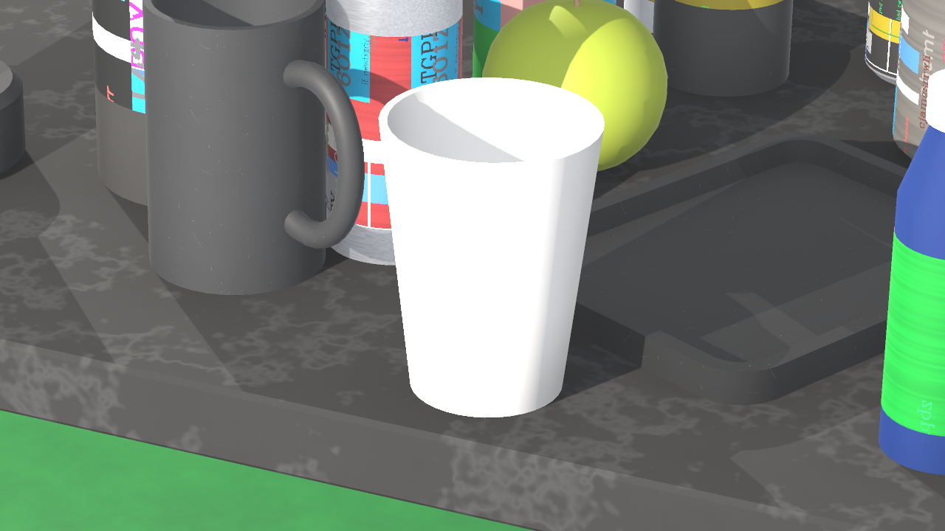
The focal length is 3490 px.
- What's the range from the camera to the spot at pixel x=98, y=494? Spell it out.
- Two hundred fifty-four centimetres.
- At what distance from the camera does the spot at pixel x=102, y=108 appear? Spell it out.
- One hundred thirty-nine centimetres.
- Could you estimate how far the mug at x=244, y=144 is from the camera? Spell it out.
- One hundred twenty-nine centimetres.
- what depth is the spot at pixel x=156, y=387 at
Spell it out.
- One hundred twenty-six centimetres.
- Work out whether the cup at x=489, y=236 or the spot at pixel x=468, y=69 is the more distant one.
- The spot at pixel x=468, y=69.
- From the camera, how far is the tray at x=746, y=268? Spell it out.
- One hundred thirty-four centimetres.
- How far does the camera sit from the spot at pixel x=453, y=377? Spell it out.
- One hundred twenty-two centimetres.
